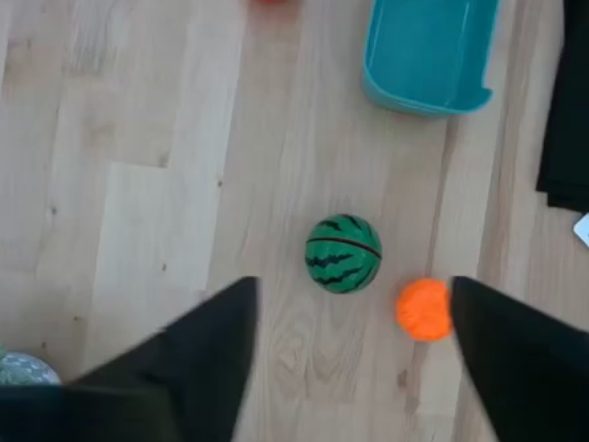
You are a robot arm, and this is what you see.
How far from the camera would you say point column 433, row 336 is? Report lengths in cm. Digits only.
33.5
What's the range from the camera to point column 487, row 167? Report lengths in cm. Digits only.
37.3
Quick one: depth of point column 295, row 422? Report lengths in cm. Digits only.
36.6
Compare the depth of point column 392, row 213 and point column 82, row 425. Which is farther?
point column 392, row 213
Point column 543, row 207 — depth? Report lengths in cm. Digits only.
37.4
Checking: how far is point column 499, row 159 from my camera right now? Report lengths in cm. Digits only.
37.3
